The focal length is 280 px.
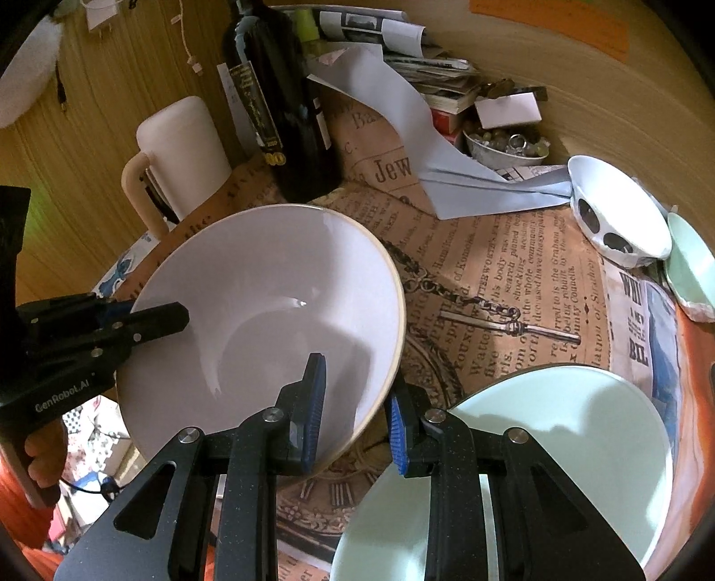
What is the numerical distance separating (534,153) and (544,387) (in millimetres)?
255

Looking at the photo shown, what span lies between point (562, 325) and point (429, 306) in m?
0.100

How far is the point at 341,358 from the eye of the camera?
0.148 metres

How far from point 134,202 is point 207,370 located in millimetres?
181

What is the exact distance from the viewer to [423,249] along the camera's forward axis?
20.9 cm

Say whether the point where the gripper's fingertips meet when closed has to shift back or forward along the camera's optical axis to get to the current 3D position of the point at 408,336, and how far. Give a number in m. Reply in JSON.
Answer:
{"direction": "forward", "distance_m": 0.036}

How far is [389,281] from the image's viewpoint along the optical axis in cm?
11.6

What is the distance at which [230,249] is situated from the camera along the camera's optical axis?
167mm

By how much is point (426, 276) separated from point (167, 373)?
0.605 ft

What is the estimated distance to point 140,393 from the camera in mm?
115

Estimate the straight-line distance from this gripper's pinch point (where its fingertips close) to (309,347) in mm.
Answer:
40

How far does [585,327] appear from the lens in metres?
0.142

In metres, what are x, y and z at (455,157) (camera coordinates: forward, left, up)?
(0.251, -0.111, 0.146)

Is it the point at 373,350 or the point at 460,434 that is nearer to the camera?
the point at 460,434

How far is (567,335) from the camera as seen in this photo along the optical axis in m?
0.143

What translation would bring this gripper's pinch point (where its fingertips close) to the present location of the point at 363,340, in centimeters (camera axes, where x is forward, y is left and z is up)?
(0.7, -0.6, 1.4)

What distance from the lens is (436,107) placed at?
0.229 meters

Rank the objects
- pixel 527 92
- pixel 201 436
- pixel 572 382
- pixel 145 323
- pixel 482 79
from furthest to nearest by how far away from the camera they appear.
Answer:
1. pixel 482 79
2. pixel 527 92
3. pixel 145 323
4. pixel 572 382
5. pixel 201 436

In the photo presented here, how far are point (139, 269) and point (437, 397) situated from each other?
0.287m

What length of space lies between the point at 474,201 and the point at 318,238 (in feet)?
0.547

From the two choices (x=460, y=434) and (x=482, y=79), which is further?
(x=482, y=79)

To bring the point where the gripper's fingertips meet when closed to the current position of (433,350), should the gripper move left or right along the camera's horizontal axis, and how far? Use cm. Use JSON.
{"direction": "right", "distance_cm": 4.9}

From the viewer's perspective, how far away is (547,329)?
0.491 feet

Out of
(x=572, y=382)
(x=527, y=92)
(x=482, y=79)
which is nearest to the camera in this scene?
(x=572, y=382)

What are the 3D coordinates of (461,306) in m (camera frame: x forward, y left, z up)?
(0.173, -0.075, -0.007)

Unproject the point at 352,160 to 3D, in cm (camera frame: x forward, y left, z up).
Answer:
(25.2, -0.2, 13.6)

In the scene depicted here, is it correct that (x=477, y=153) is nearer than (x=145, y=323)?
No
